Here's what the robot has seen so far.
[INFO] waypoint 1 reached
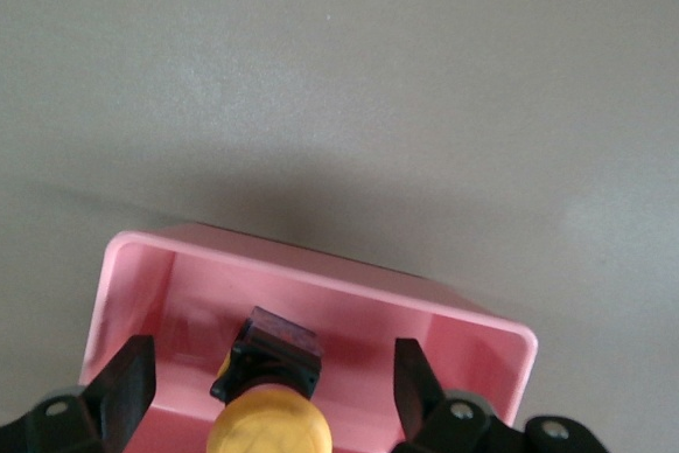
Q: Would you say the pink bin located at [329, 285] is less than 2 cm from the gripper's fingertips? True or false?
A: false
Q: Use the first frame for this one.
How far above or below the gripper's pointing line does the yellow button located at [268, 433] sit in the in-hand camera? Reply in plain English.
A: The up/down move of the end effector in its own frame that lines it up with the yellow button located at [268, 433] is 1.0 cm down.
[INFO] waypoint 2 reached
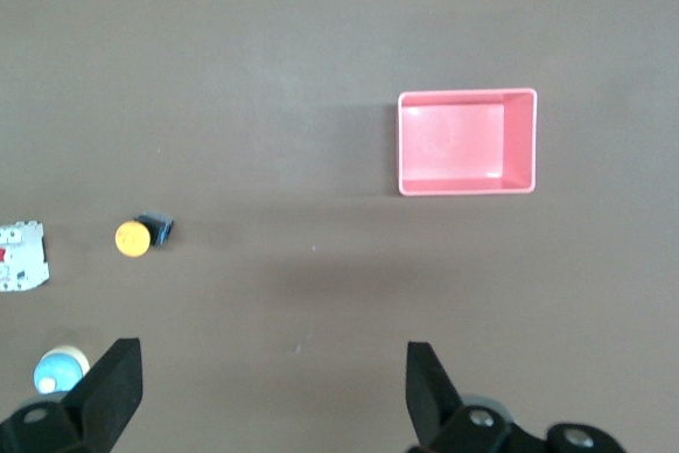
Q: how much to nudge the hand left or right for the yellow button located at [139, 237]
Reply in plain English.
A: The lateral move that lines the hand up with the yellow button located at [139, 237] is 17.2 cm to the left.
